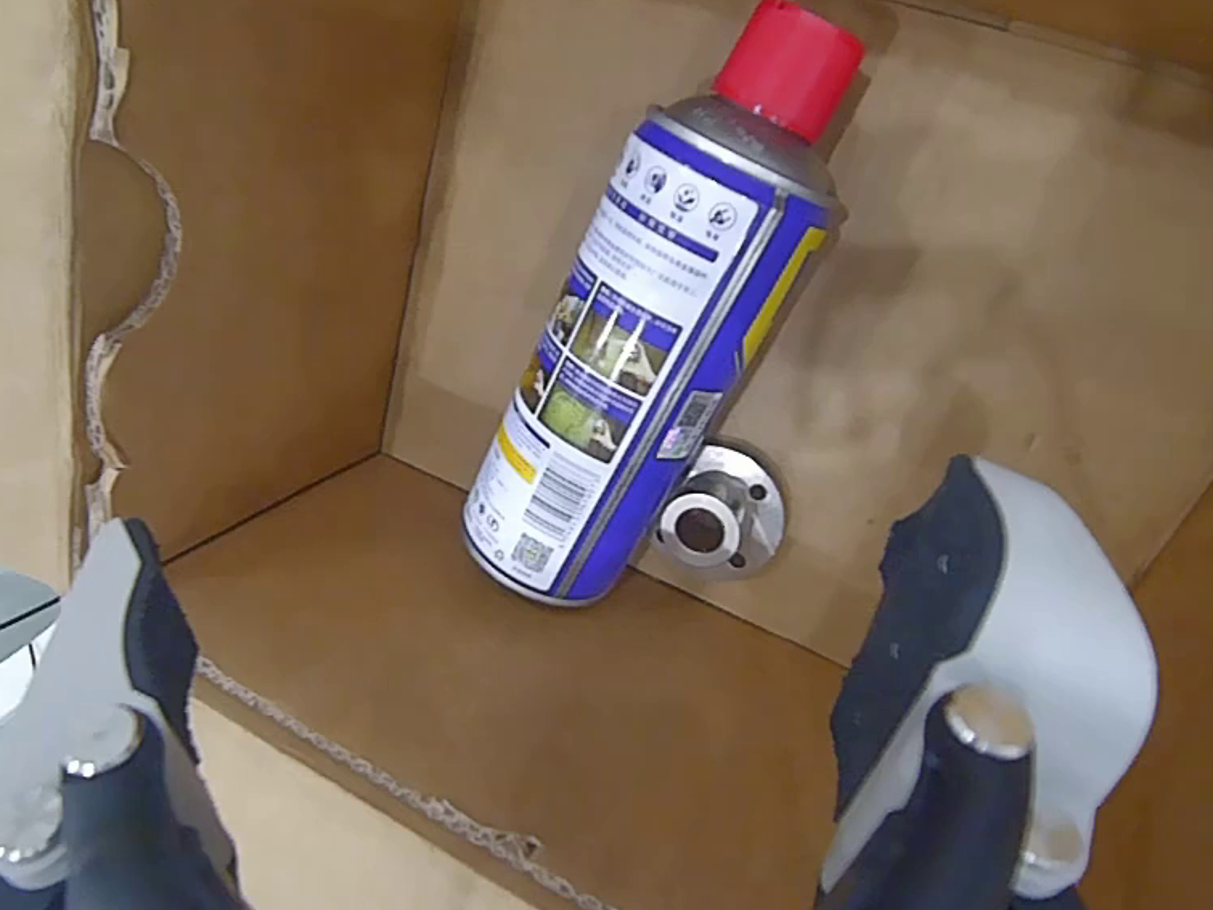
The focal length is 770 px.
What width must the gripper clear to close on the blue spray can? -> 6.5 cm or so.
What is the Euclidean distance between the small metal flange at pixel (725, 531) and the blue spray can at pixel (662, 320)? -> It's about 9.7 cm.
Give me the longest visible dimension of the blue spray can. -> Roughly 19.6 cm at its longest.
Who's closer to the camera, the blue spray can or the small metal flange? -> The blue spray can, I think.
